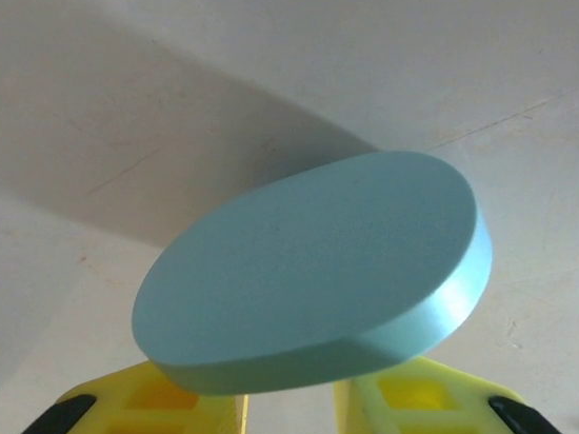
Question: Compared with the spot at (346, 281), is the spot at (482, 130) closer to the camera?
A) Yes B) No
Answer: B

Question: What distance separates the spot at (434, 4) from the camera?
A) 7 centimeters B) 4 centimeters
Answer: A

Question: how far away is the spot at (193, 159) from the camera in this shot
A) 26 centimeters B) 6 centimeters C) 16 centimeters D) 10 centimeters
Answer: D

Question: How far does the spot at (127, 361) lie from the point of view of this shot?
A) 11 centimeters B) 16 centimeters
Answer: B

